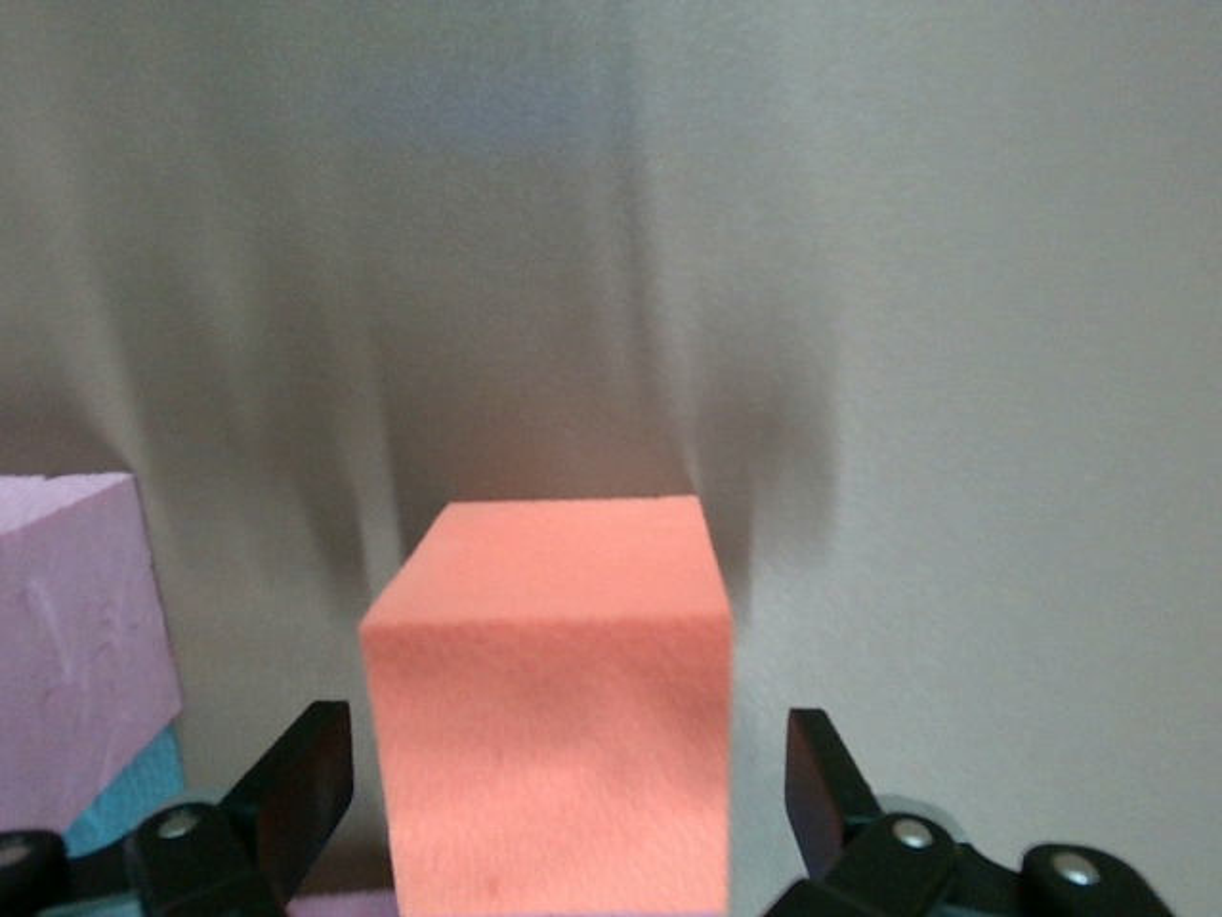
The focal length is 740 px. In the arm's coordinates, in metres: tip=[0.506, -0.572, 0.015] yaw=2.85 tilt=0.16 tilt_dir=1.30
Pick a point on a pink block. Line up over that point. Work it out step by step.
Pink block: pixel (90, 692)
Going straight down, the gripper lands at: (570, 746)
Error right in the picture ≈ -0.102 m
Error up in the picture ≈ 0.017 m
Picture right, in the arm's axes = (cos(yaw), sin(yaw)) = (cos(2.85), sin(2.85)) = (-0.958, 0.287)
Picture up, in the arm's axes = (-sin(yaw), cos(yaw)) = (-0.287, -0.958)
Move = error right · picture right + error up · picture up = -0.102 · (-0.958, 0.287) + 0.017 · (-0.287, -0.958) = (0.093, -0.046) m
Goal = tip + move = (0.506, -0.572) + (0.093, -0.046) = (0.599, -0.618) m
Length of the move = √(0.093² + (-0.046)²) = 0.104 m
Lined up before the move (within 0.02 m)? 0.104 ≥ 0.02, so no
